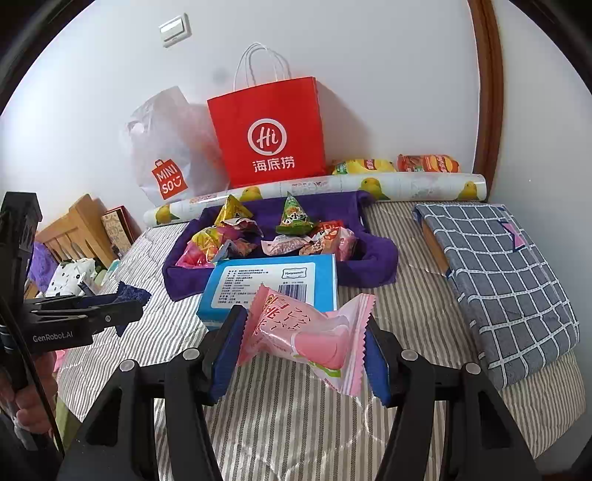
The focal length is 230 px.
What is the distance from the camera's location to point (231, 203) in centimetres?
42.0

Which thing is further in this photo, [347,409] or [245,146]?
[245,146]

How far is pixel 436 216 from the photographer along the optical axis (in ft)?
1.075

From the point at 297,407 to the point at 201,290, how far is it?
0.226 m

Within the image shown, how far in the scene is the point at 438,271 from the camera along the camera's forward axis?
29.2cm

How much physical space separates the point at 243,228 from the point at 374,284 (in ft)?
0.752

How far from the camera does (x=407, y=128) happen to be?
474 mm

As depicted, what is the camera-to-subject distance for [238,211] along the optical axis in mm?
436

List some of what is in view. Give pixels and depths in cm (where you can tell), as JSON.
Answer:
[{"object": "pink snack packet", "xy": [307, 329], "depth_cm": 10.7}, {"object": "checked grey cushion", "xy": [499, 274]}]

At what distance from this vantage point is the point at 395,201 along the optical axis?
44.5 cm

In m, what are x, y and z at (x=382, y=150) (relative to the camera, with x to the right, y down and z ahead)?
(0.211, -0.264, 0.524)

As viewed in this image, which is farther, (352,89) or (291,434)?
(352,89)

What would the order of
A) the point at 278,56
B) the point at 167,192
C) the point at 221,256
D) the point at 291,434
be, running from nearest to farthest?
1. the point at 291,434
2. the point at 221,256
3. the point at 278,56
4. the point at 167,192

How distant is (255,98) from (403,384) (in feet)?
1.580

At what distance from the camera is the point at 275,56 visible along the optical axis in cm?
37.9

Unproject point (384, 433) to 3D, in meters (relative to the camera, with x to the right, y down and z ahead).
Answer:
(0.079, 0.170, 0.152)

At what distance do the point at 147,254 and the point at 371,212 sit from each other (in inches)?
19.89

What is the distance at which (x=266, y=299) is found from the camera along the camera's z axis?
12.7 cm
